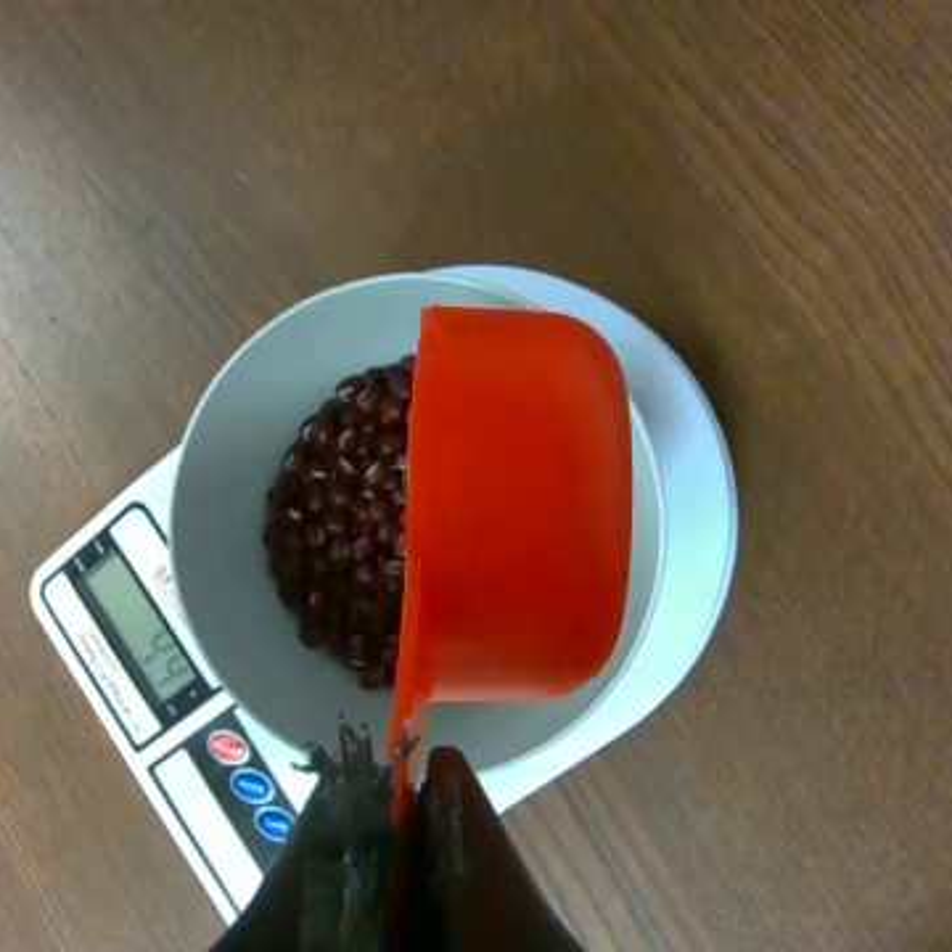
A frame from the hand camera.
gripper lateral delta to the orange scoop located at 516,503:
Right 12 mm
the orange scoop located at 516,503 forward offset from fingertips along the approach axis:
16 mm
forward gap from the fingertips along the approach axis to the white bowl located at 236,477:
143 mm
gripper line to the orange scoop located at 516,503, vertical (wrist cam):
Up 27 mm
gripper lateral delta to the white bowl located at 236,477:
Left 49 mm
